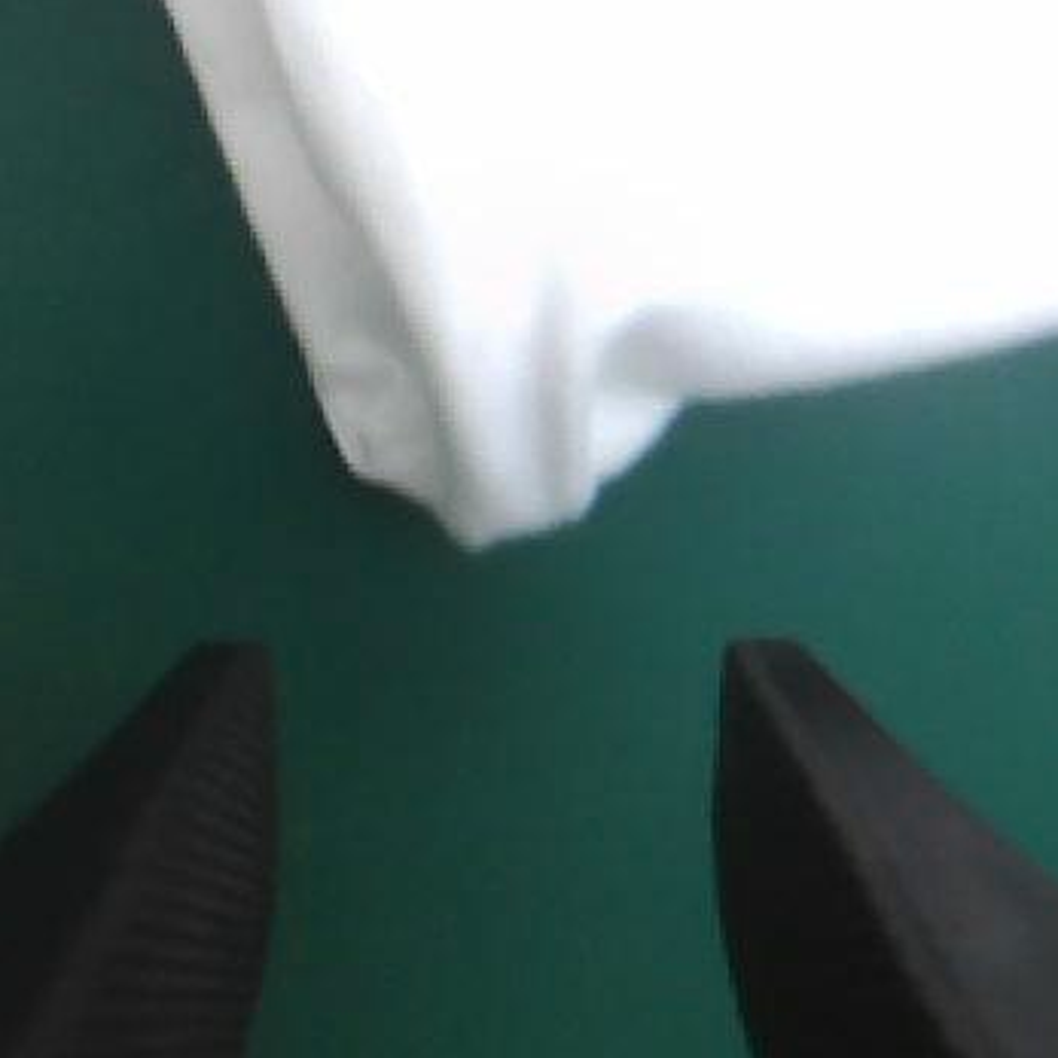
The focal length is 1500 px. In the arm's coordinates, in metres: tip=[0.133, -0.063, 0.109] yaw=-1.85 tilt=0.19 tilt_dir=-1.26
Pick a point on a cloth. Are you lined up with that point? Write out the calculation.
Cloth: at (666, 53)
Where the gripper would land: (454, 576)
Error right in the image ≈ 0.022 m
Error up in the image ≈ 0.052 m
Image right, in the arm's axes = (cos(yaw), sin(yaw)) = (cos(-1.85), sin(-1.85)) = (-0.276, -0.961)
Image up, in the arm's axes = (-sin(yaw), cos(yaw)) = (0.961, -0.276)
Move = error right · image right + error up · image up = 0.022 · (-0.276, -0.961) + 0.052 · (0.961, -0.276) = (0.044, -0.035) m
Target = tip + move = (0.133, -0.063) + (0.044, -0.035) = (0.177, -0.098) m
Distance to move = √(0.044² + (-0.035)²) = 0.056 m
Lined up (within 0.02 m)? 0.056 ≥ 0.02, so no
